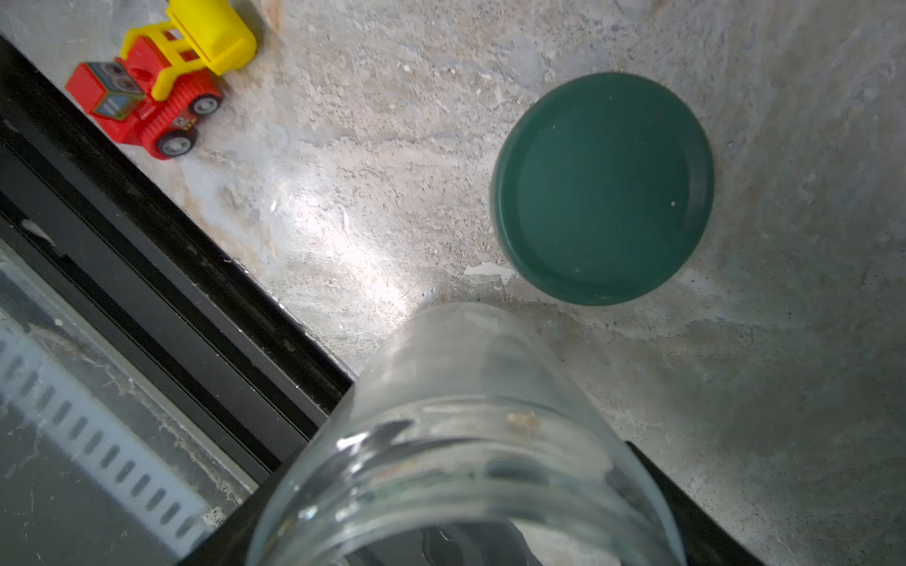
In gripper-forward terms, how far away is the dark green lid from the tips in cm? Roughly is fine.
about 7 cm

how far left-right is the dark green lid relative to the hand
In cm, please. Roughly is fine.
right: 5 cm

